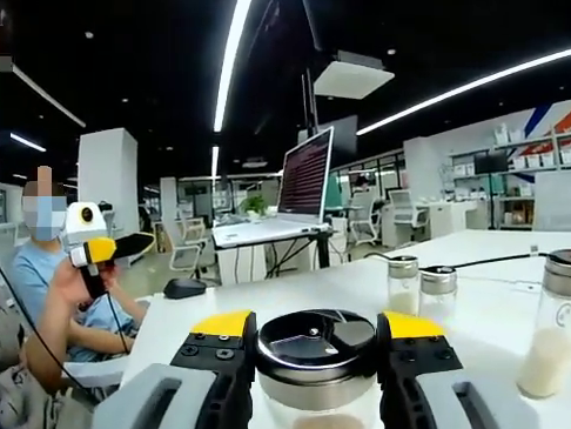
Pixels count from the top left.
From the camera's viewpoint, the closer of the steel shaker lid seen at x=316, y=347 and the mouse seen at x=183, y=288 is the steel shaker lid.
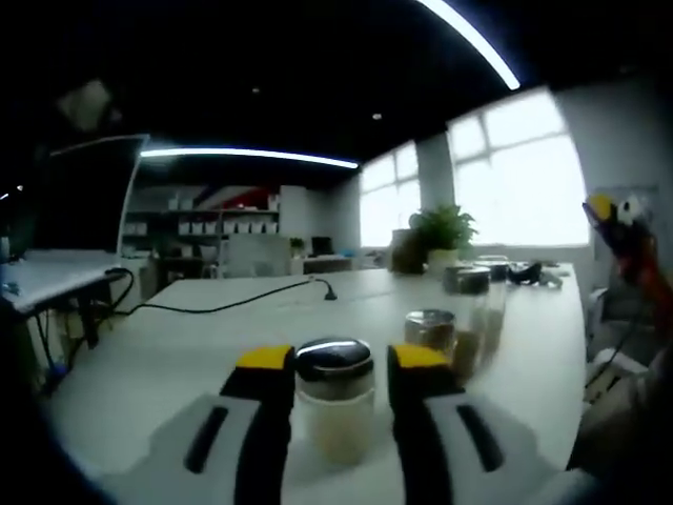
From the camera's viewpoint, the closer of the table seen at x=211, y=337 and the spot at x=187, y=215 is the table seen at x=211, y=337.
